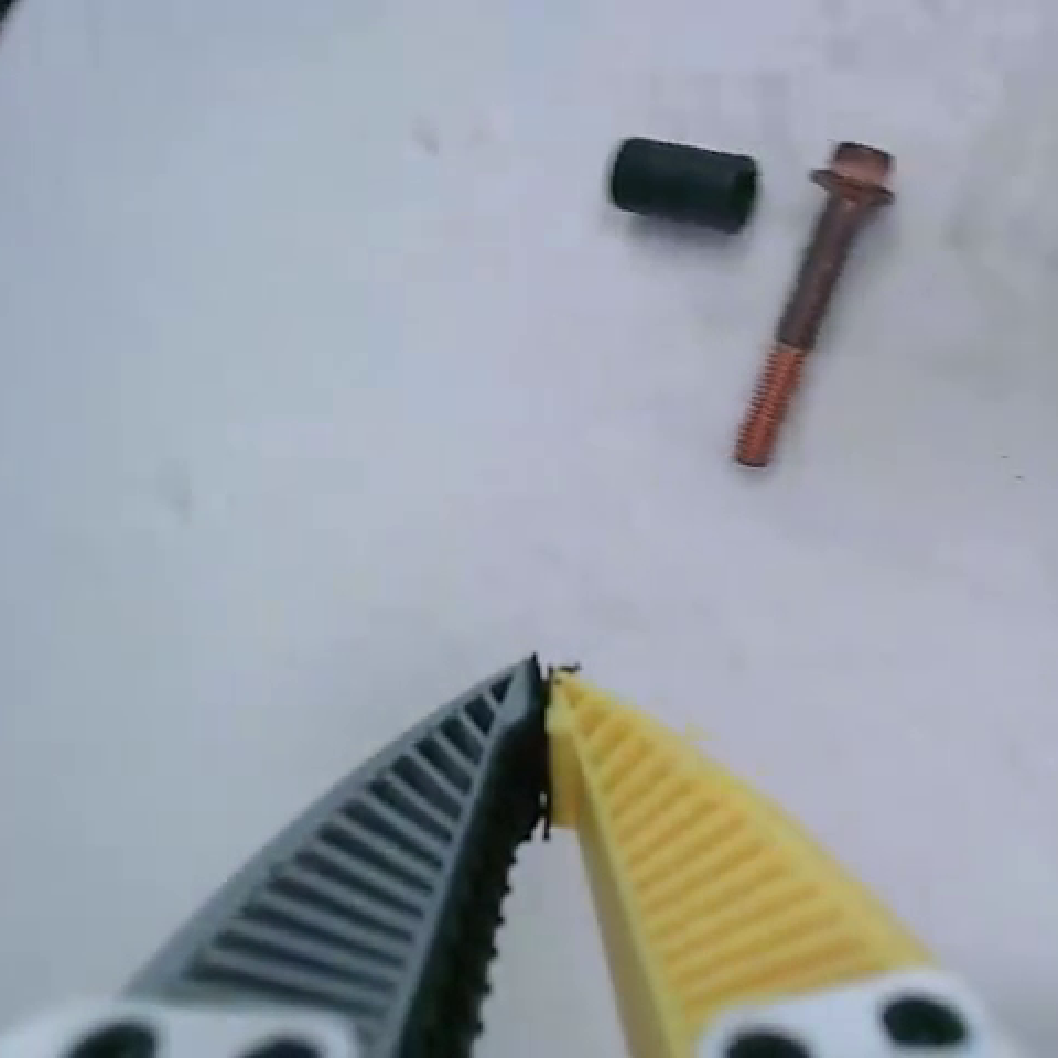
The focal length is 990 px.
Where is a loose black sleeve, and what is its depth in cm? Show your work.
Location: (682, 181)
Edge pixels: (612, 172), (757, 198)
Span in the image = sqrt((757 - 612)^2 + (198 - 172)^2) = 147 px
Real span ≈ 3.7 cm
Distance = focal length * real span / span in the image = 990 * 3.7 / 147 = 24.9 cm
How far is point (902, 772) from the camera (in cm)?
22.5
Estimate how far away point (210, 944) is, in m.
0.080
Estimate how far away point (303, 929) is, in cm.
8.2
